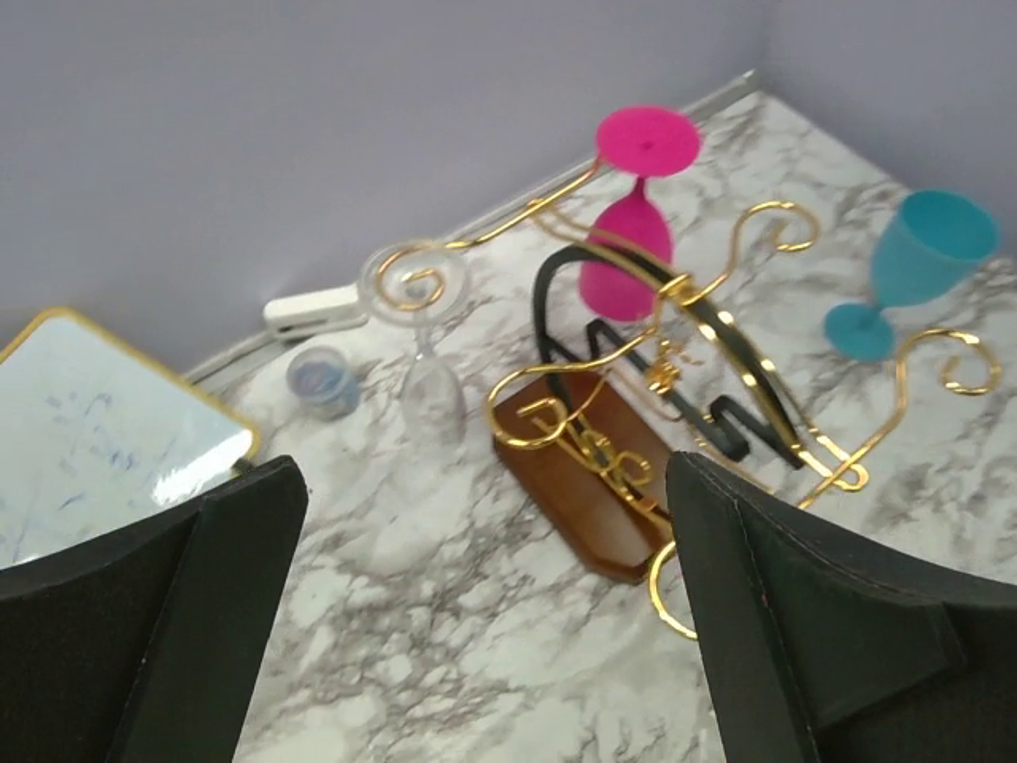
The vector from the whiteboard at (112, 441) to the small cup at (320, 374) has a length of 18cm.
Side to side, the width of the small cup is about 8cm.
